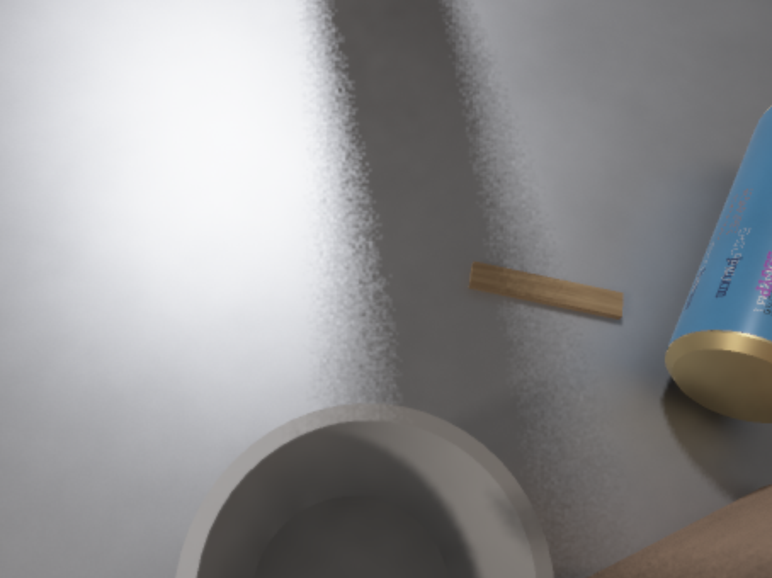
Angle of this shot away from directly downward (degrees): 27
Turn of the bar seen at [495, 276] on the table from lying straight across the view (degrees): 10
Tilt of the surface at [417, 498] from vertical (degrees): 9
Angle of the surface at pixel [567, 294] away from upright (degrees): 89
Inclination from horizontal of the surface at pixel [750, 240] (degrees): 49
